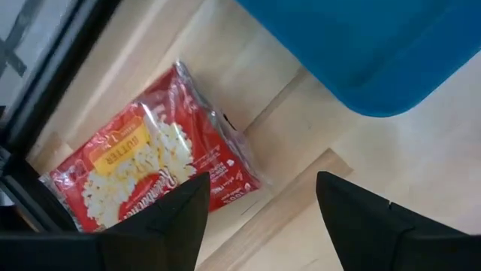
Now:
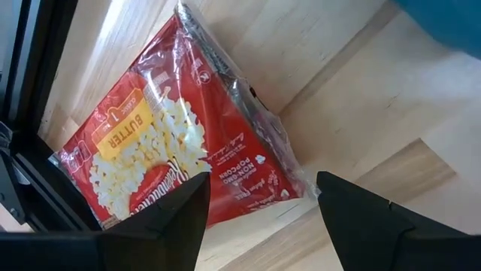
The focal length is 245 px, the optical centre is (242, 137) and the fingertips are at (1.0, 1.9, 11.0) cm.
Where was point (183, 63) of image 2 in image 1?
[177, 99]
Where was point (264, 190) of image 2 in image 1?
[233, 184]
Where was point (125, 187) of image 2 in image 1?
[116, 198]
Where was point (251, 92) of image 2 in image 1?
[224, 118]
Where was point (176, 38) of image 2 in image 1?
[173, 82]
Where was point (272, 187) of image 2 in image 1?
[238, 181]
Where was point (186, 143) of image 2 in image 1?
[177, 154]
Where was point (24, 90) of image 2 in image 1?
[30, 119]
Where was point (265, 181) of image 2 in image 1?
[234, 178]
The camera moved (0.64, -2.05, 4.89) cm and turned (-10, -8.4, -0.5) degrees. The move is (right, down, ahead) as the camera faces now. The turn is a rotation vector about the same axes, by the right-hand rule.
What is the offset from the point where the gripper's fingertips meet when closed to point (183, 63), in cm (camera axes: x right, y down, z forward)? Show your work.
In image 1: (177, 99)
Lens distortion: small
With the camera's turn undone = (177, 99) rotated by (10, 8.4, 0.5) degrees = (213, 55)
Shift in x = 213 − 183 = 30 px
Pixels from centre = 213 − 242 = -29 px
Depth = (focal length × move right − pixels from centre × move ahead) / shift = (245 × 0.64 − (-29) × 4.89) / 30 = (156.8 − (-141.81)) / 30 = 298.61 / 30 = 10.0 cm
Right of the camera = (x − centre x) × depth / focal length = (183 − 242) × 10.0 / 245 = -2.4 cm
Down from the camera = (y − centre y) × depth / focal length = (63 − 137) × 10.0 / 245 = -3.0 cm
Offset = (right, down, depth) − fingertips = (-2.4, -3.0, 10.0) − (1.0, 1.9, 11.0) = (-3.4, -4.9, -1.0) cm
Would the fingertips close on that exact spot? no
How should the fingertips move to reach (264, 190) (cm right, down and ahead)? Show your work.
In image 1: (233, 184)
Lens distortion: small
With the camera's turn undone = (233, 184) rotated by (10, 8.4, 0.5) degrees = (269, 141)
Shift in y = 141 − 190 = -49 px
Pixels from centre = 141 − 137 = 4 px
Depth = (focal length × move down − pixels from centre × move ahead) / shift = (245 × (-2.05) − 4 × 4.89) / (-49) = (-502.25 − 19.56) / (-49) = -521.81 / (-49) = 10.6 cm
Right of the camera = (x − centre x) × depth / focal length = (264 − 242) × 10.6 / 245 = 1.0 cm
Down from the camera = (y − centre y) × depth / focal length = (190 − 137) × 10.6 / 245 = 2.3 cm
Offset = (right, down, depth) − fingertips = (1.0, 2.3, 10.6) − (1.0, 1.9, 11.0) = (0.0, 0.4, -0.4) cm
Would the fingertips close on that exact spot? yes
